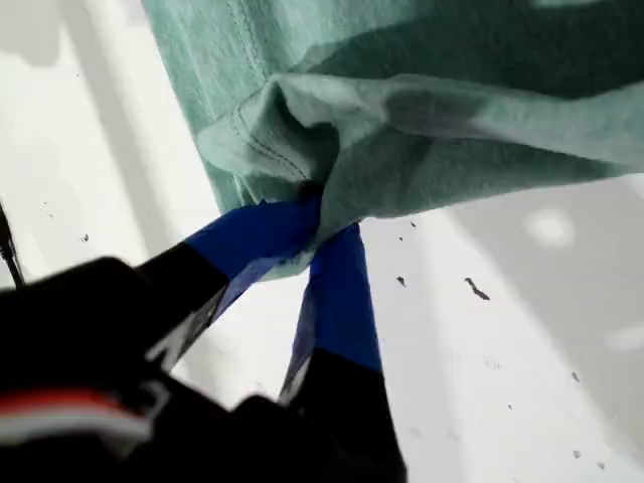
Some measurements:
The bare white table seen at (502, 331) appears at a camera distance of 0.185m.
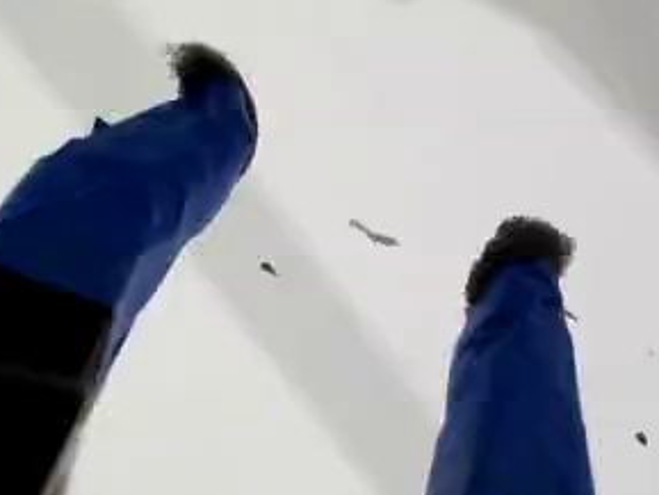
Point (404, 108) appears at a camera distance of 0.204m.
